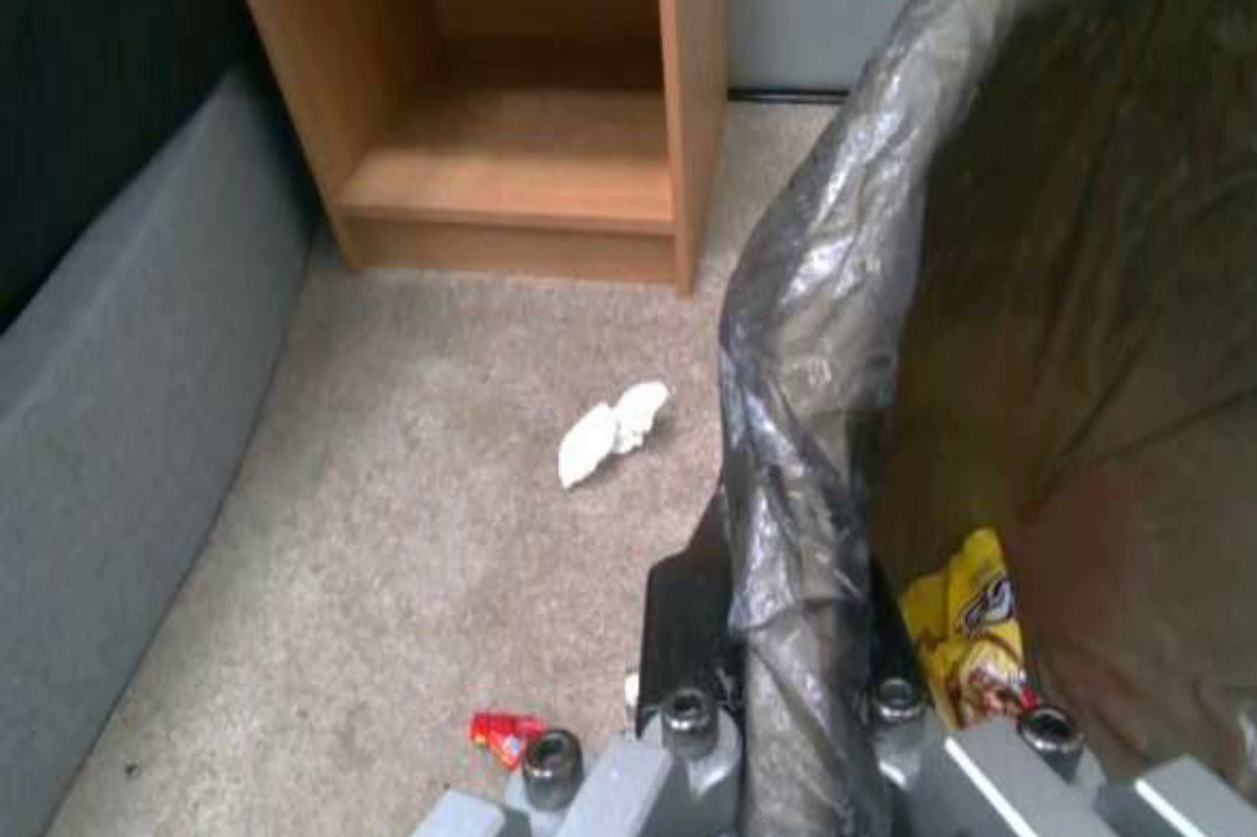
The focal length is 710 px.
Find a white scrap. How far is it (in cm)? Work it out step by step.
Pixel: (603, 433)
Edge pixels: (559, 460), (668, 395)
Apparent span = √((668 - 559)² + (460 - 395)²) = 127 px
Real span ≈ 11.2 cm
Distance from the camera = focal length · real span / apparent span = 710 · 11.2 / 127 = 62.6 cm
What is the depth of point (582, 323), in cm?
77.6
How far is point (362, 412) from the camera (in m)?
0.726
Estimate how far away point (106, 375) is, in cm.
45.1
